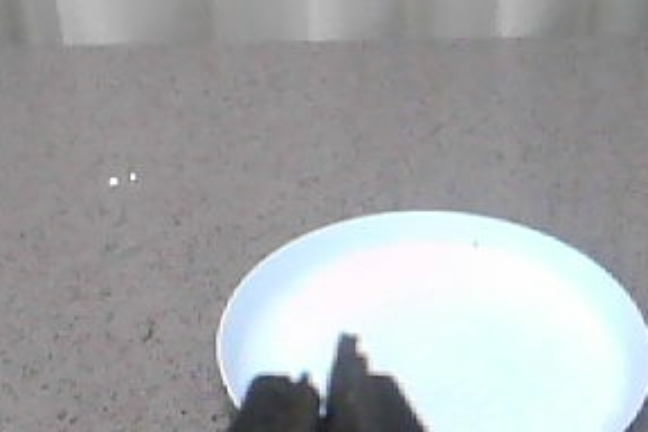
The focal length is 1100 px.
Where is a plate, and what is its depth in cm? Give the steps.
Position in the image: (509, 336)
Edges: (257, 265), (633, 415)
Size in the image = sqrt((633 - 257)**2 + (415 - 265)**2) = 405 px
Physical size ~ 18.1 cm
Depth = focal length * physical size / size in the image = 1100 * 18.1 / 405 = 49.2 cm
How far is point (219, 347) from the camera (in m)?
0.465
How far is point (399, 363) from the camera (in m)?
0.485
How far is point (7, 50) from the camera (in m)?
0.764
